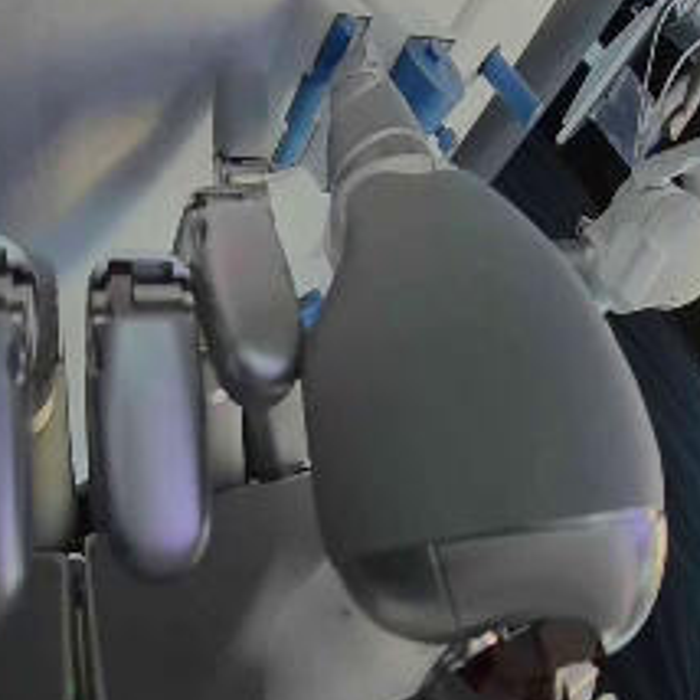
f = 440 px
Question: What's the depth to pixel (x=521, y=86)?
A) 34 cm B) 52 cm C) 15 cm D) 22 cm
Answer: D

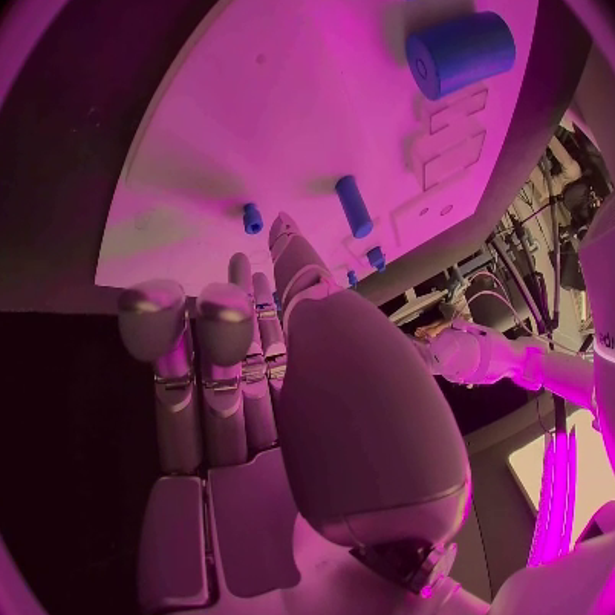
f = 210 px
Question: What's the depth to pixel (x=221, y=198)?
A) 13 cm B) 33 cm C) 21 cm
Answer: A

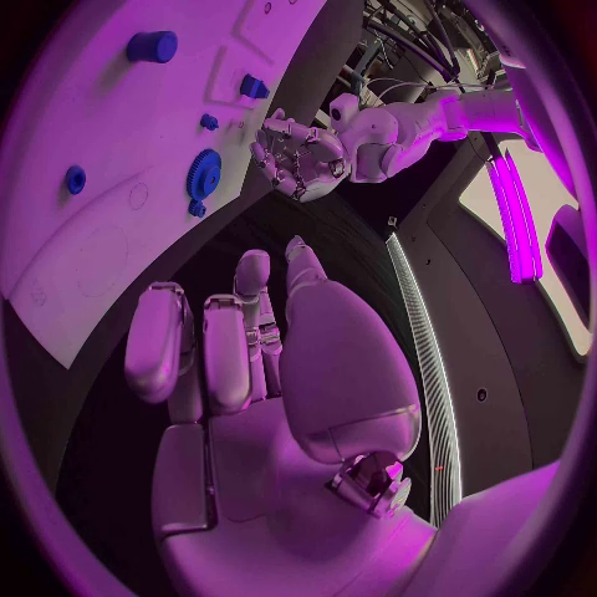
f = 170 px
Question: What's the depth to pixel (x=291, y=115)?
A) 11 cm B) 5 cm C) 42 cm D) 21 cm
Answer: C

